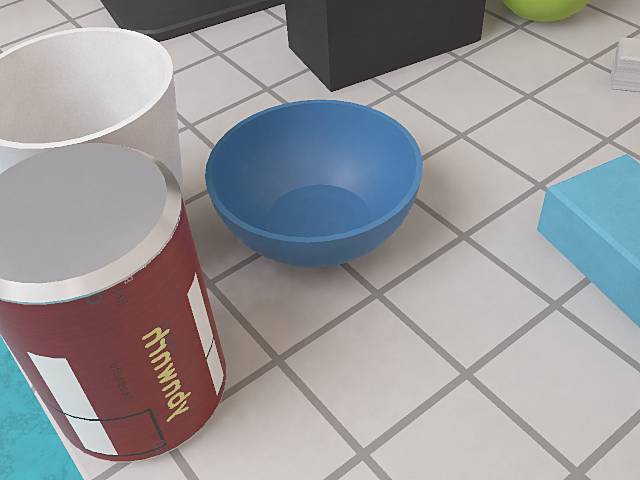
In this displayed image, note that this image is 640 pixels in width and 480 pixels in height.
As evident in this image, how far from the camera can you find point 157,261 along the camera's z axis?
225mm

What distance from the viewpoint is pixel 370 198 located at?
1.243ft

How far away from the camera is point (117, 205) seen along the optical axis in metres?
0.23

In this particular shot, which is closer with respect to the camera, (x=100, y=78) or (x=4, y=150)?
(x=4, y=150)

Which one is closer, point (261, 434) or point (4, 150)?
point (4, 150)

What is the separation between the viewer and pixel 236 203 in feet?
1.20

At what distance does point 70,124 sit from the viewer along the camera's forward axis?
0.35 metres

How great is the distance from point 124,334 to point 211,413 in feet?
0.26

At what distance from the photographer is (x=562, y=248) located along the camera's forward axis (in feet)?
1.15

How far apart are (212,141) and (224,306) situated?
0.13m

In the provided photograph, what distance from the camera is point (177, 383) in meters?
0.26

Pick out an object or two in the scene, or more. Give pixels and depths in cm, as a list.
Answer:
- can [108,300]: 21.8 cm

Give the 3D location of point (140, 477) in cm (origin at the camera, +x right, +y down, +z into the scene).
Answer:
(-7.2, 9.5, 28.5)

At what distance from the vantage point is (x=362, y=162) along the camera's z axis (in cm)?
38.5

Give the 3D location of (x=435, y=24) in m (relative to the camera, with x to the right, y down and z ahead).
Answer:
(0.075, -0.139, 0.462)

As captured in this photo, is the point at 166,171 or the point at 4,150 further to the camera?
the point at 4,150

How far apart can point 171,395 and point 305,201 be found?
150 millimetres

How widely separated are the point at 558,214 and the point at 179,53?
0.29 m
